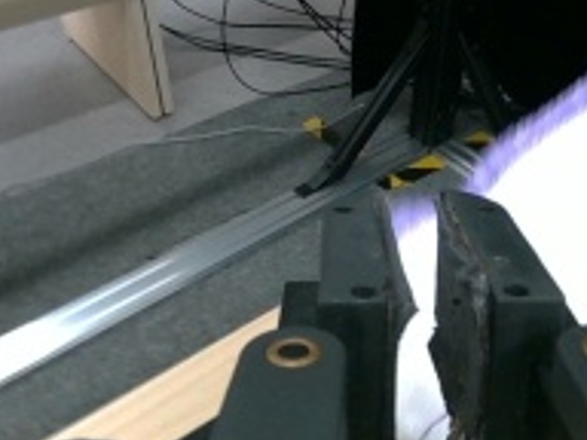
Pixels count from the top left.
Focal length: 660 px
Which has the larger distance to the camera, the spot at pixel (38, 359) or the spot at pixel (50, 7)?
Answer:
the spot at pixel (50, 7)
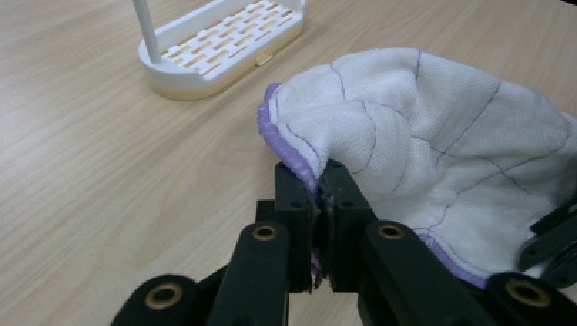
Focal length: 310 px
Which has the larger distance to the camera, the spot at pixel (56, 30) or the spot at pixel (252, 211)?
Answer:
the spot at pixel (56, 30)
